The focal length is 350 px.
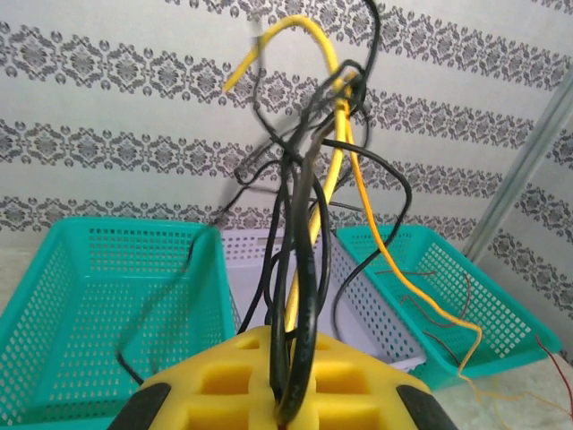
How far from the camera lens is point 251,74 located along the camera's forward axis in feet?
1.911

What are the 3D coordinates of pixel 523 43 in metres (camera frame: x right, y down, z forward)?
(0.475, -0.342, 0.682)

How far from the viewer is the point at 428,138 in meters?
0.747

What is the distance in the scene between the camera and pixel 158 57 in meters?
0.532

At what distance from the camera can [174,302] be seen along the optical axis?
1.957 feet

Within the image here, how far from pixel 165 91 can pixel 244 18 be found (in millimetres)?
168

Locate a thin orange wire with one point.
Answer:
(403,279)

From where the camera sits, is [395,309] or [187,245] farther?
[187,245]

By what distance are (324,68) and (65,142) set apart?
0.446 meters

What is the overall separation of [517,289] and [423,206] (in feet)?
1.024

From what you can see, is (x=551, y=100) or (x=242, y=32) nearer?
(x=242, y=32)

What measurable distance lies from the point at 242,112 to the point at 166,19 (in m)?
0.179

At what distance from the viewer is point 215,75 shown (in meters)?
0.567

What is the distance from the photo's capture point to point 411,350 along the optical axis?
530 millimetres

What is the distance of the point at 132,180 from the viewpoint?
0.624m

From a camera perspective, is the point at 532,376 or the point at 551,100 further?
the point at 551,100

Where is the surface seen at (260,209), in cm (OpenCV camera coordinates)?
(-4.0, -1.8, 73.0)

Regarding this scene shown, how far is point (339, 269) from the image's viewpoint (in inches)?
27.77
